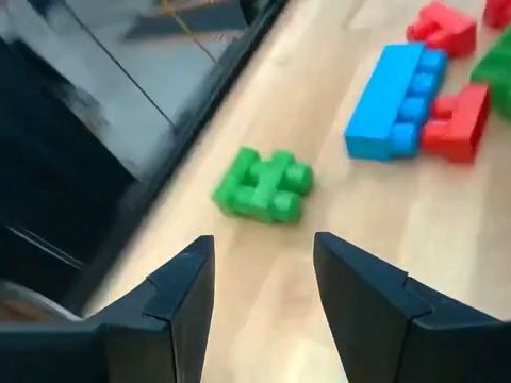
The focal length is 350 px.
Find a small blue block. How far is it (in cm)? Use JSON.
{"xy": [389, 117], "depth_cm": 29.7}
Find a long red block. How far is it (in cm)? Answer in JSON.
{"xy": [443, 28], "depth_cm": 33.7}
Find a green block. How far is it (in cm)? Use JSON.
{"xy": [263, 187], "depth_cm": 31.3}
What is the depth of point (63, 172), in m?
1.42
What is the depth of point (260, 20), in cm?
52.4
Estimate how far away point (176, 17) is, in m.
3.06
